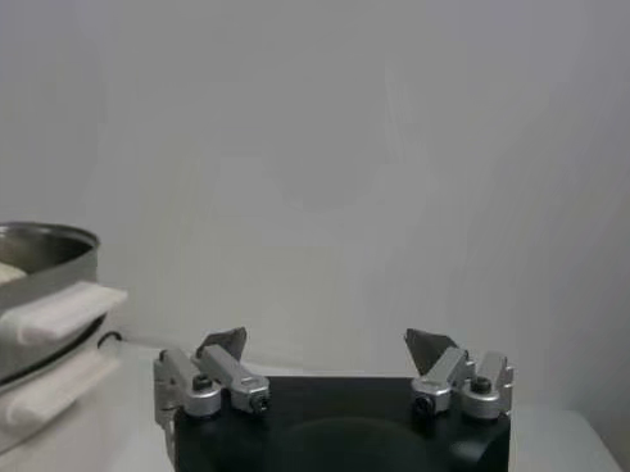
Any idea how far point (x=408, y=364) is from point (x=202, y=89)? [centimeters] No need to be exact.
47 cm
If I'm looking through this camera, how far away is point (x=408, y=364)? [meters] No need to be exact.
0.58 m
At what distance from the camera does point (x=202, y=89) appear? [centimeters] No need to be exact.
57 cm
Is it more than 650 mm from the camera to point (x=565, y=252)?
No
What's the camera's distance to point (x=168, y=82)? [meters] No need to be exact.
0.58 m
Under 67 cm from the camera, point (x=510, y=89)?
Yes
